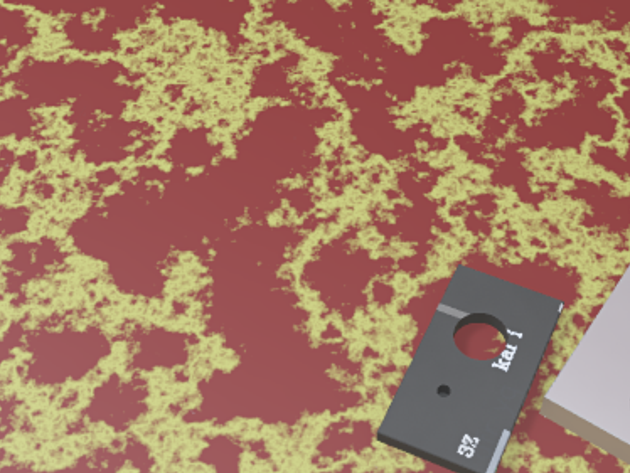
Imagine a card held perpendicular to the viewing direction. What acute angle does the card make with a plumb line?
54 deg.
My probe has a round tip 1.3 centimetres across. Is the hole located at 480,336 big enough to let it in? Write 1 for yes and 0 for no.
1
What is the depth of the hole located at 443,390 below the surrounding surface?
0.8 centimetres.
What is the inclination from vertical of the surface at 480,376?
90 deg.
